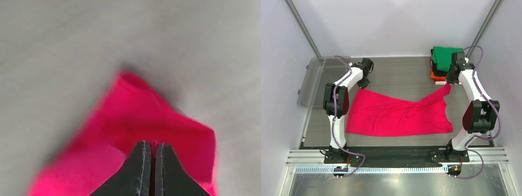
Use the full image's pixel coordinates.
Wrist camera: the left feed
Q1. Depth estimate for the fabric at (141,121), please. Use inches. Format: JSON
A1. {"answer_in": 11}

Q2. Depth estimate for the surface at (248,17), please. Use inches. Format: JSON
A2. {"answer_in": 10}

Q3. Depth estimate for the surface at (218,144), please. Use inches. Format: JSON
A3. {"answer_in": 11}

Q4. Depth estimate for the surface at (140,6), please. Use inches. Format: JSON
A4. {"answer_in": 10}

Q5. Depth estimate for the surface at (176,68), please. Use inches. Format: JSON
A5. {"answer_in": 11}

Q6. Depth estimate for the surface at (198,101), please. Use inches. Format: JSON
A6. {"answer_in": 11}

Q7. the camera and the surface at (69,55) less than 20 in apart? Format: JSON
A7. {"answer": true}

Q8. What depth would a depth sensor at the camera report for the surface at (52,14), in inches? Format: JSON
A8. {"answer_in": 11}

